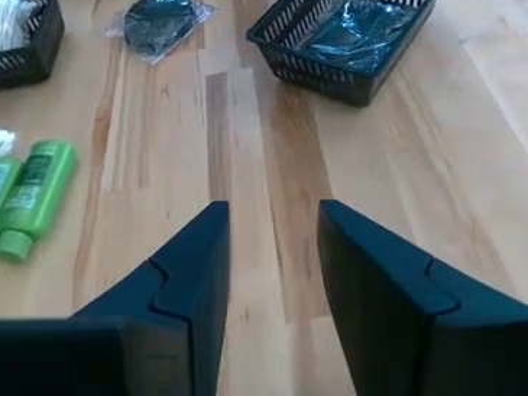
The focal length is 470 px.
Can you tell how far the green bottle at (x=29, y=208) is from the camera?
I'd say 0.340 metres.

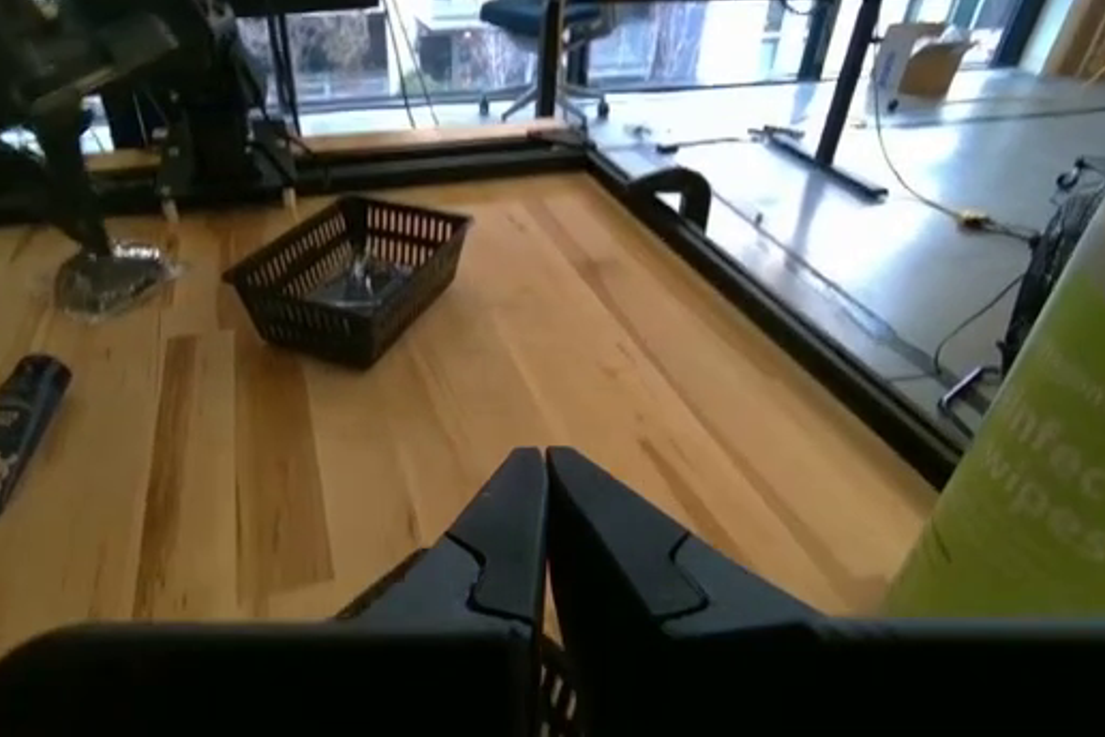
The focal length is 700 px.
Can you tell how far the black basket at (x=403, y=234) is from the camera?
I'd say 0.542 metres.

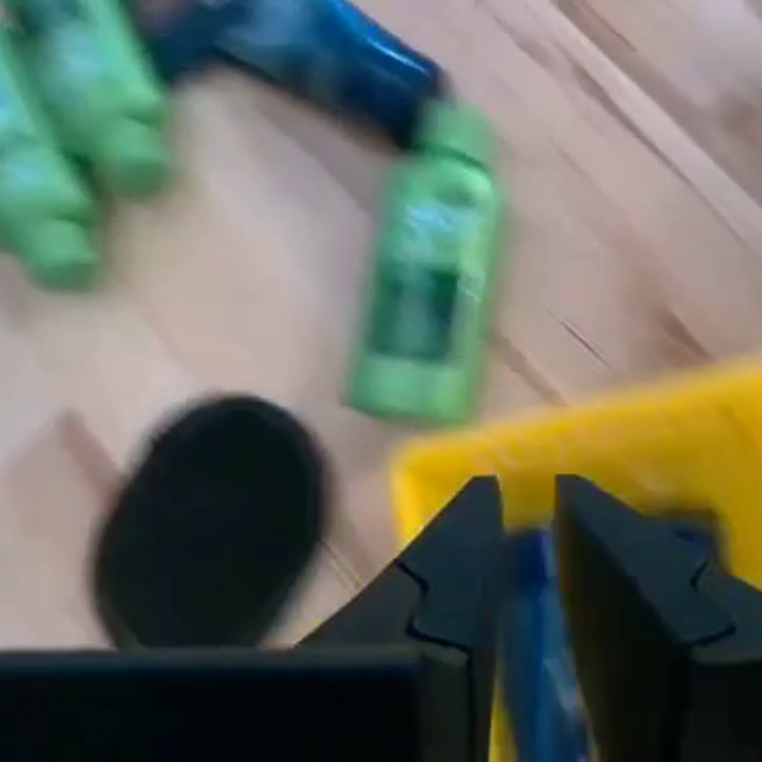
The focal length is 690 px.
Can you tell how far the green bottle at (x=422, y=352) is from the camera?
I'd say 0.202 metres.

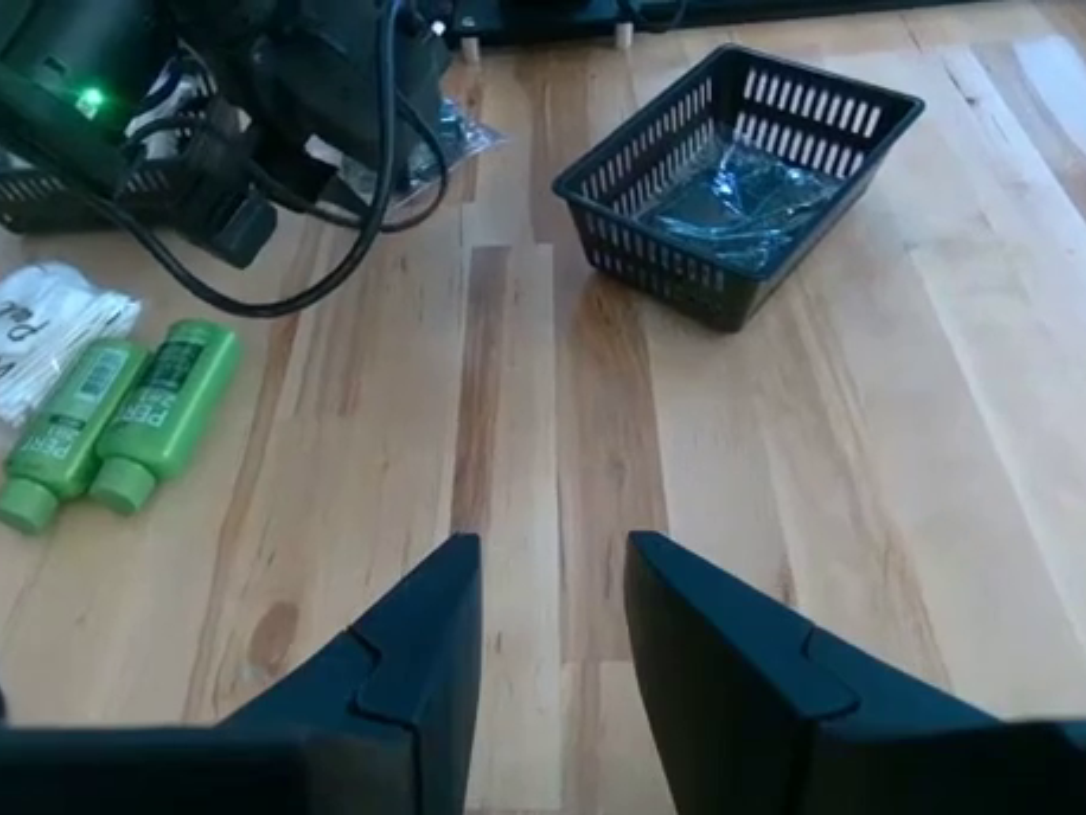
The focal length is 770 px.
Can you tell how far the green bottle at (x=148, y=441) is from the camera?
I'd say 0.330 metres.

